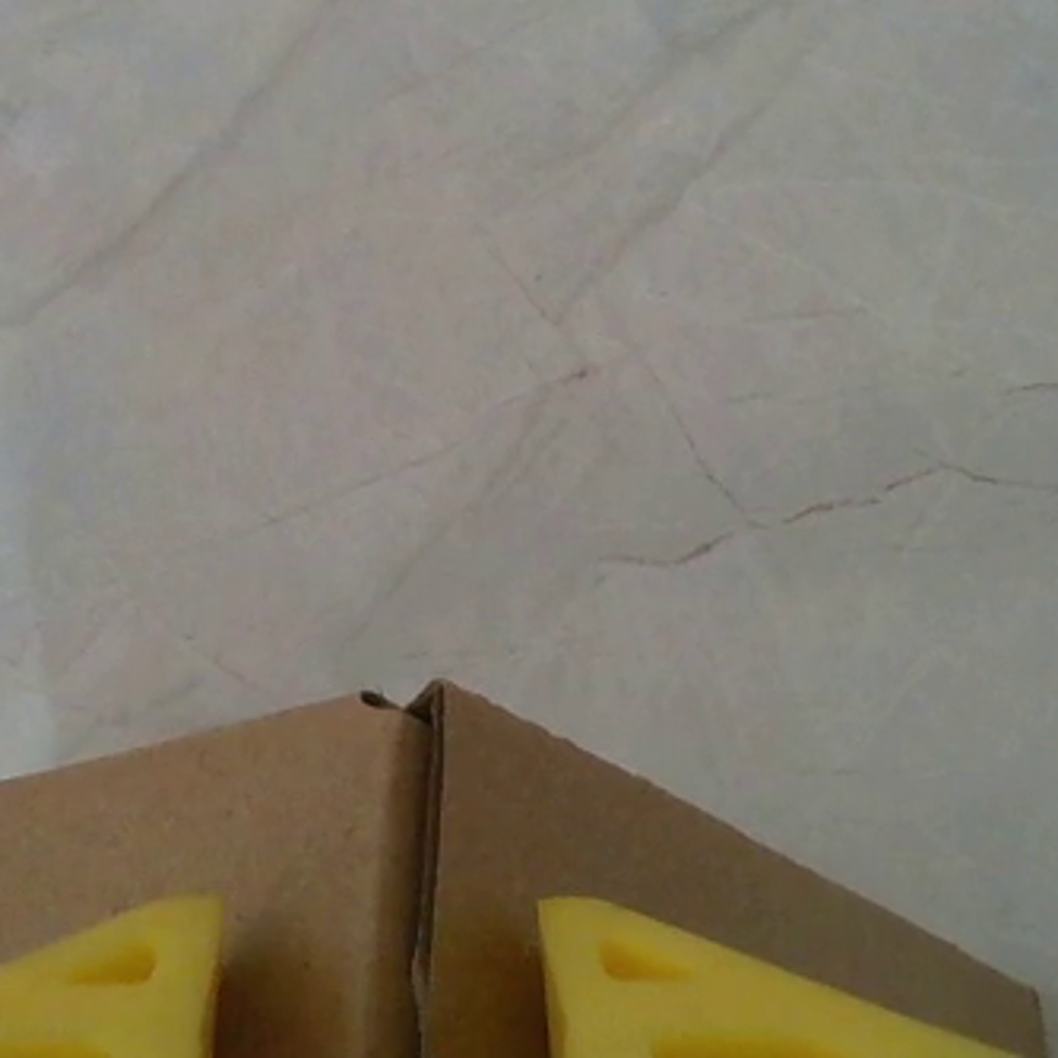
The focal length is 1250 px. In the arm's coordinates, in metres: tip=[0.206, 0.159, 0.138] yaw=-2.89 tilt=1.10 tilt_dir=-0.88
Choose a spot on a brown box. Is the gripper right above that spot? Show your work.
Brown box: pixel (381, 844)
Spot straight below the gripper: (382, 967)
Error right in the picture ≈ 0.006 m
Error up in the picture ≈ 0.007 m
Picture right, in the arm's axes = (cos(yaw), sin(yaw)) = (cos(-2.89), sin(-2.89)) = (-0.969, -0.249)
Picture up, in the arm's axes = (-sin(yaw), cos(yaw)) = (0.249, -0.969)
Move = error right × picture right + error up × picture up = 0.006 × (-0.969, -0.249) + 0.007 × (0.249, -0.969) = (-0.004, -0.008) m
New position = tip + move = (0.206, 0.159) + (-0.004, -0.008) = (0.202, 0.151) m
Distance to move = √((-0.004)² + (-0.008)²) = 0.009 m
Lined up (within 0.02 m)? 0.009 < 0.02, so yes
